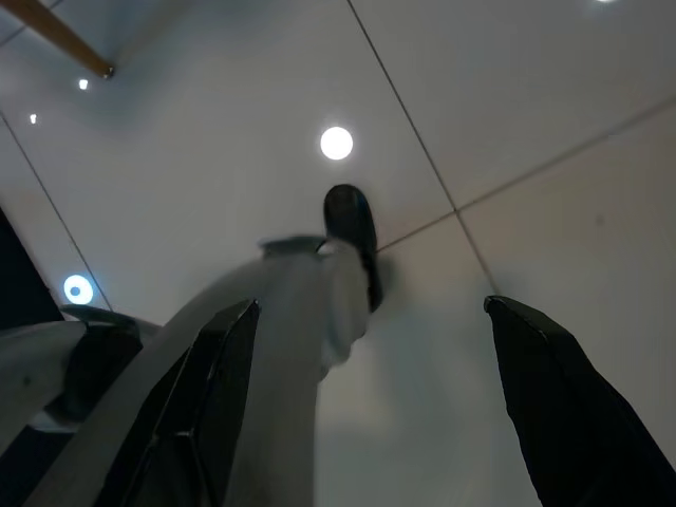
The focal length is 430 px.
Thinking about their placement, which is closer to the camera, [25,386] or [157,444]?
[157,444]

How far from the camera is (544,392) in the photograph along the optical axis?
85mm

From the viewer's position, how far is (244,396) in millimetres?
100

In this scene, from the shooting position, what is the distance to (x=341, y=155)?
620mm

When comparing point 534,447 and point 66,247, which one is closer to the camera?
point 534,447

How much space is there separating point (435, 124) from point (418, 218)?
134 mm

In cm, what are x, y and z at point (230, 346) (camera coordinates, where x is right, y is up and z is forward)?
(-2.3, -2.1, 9.1)

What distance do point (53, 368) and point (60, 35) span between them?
0.450 metres

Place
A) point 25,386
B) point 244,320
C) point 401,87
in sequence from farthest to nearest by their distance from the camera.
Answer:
point 401,87, point 25,386, point 244,320

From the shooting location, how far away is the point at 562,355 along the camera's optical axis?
3.27 inches

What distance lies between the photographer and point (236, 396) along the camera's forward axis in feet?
0.300

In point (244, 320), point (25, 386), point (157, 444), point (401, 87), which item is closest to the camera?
point (157, 444)

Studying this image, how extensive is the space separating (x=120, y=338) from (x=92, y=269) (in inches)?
15.78

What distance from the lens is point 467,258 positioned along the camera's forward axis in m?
0.609

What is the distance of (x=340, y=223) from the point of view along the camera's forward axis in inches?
23.64

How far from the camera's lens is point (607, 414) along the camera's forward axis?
0.235 feet

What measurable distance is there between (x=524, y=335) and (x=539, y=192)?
1.809ft

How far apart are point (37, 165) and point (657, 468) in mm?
876

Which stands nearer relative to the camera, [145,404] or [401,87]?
[145,404]

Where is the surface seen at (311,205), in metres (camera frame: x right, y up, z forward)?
(-0.041, 0.064, 0.638)

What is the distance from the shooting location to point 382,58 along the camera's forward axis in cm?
61.1

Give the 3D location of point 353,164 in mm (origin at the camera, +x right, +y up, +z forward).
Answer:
(22, 123, 624)

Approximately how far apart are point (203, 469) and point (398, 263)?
22.16 inches
